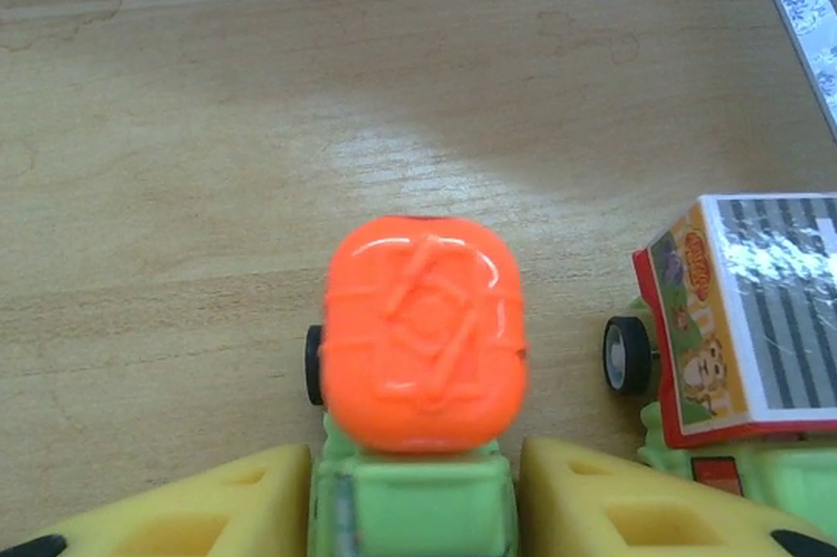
<question>I need to line up with the striped-box truck located at (786, 317). How far sideways? [cm] Just the number. Use signs: + is right.</question>
<answer>+4</answer>
<question>What planar nudge makes the fingers point straight at the orange-topped truck located at (421, 350)? [cm] Just the number. Positive means right and down.</question>
<answer>+0, -3</answer>
<question>Which vertical way does the arm shift, in its camera's picture, to aim straight at the striped-box truck located at (786, 317)?</question>
<answer>up</answer>
